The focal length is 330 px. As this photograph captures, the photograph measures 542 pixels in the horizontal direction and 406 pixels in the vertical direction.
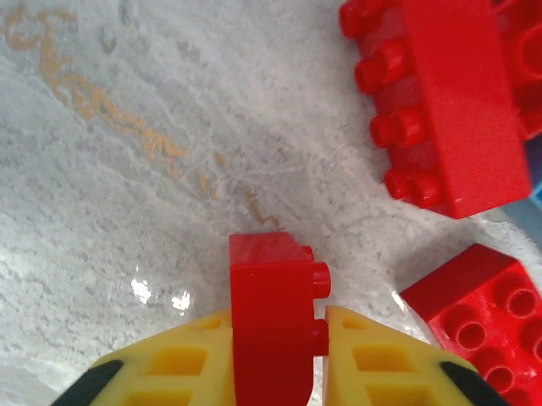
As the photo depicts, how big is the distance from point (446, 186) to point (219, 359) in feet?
0.20

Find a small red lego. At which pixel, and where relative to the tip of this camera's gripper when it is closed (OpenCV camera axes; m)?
[270,279], offset (-0.002, -0.018, -0.018)

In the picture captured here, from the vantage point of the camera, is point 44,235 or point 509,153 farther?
point 44,235

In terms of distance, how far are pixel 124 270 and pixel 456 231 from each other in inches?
4.31

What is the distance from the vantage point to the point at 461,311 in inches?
3.67

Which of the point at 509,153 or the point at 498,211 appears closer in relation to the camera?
the point at 509,153

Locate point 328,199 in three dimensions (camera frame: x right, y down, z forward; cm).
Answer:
(1.7, -0.1, 10.6)

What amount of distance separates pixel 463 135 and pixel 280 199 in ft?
0.17

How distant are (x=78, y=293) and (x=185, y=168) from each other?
55 mm

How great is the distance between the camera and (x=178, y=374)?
0.07 meters

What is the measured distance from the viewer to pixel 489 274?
0.09 metres

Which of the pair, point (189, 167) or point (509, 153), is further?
point (189, 167)

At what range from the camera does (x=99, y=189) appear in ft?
0.34

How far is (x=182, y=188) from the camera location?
0.340 feet

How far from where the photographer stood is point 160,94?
0.10m

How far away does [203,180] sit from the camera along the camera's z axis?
0.10 m

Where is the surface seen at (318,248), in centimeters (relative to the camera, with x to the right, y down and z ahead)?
(1.4, 1.5, 10.8)

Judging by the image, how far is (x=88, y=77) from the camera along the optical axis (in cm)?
9.8
